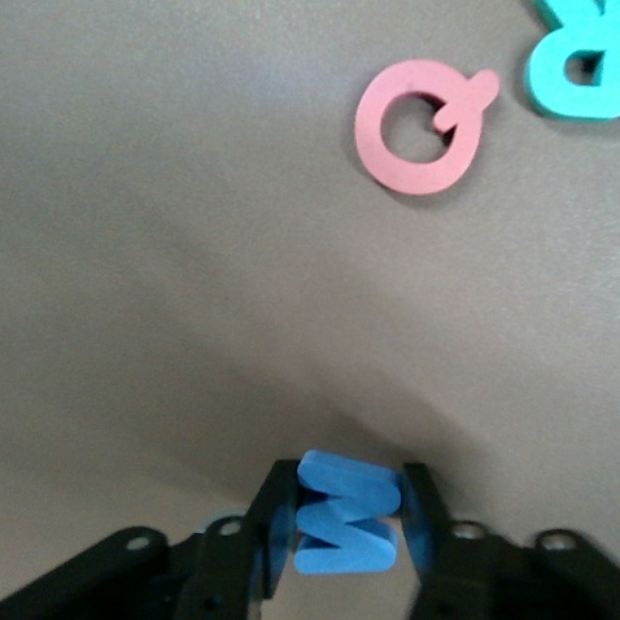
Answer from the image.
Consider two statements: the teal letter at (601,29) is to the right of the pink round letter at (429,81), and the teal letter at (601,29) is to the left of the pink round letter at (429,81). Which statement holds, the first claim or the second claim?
the first claim
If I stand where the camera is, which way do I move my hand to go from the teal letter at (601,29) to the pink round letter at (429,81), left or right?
left
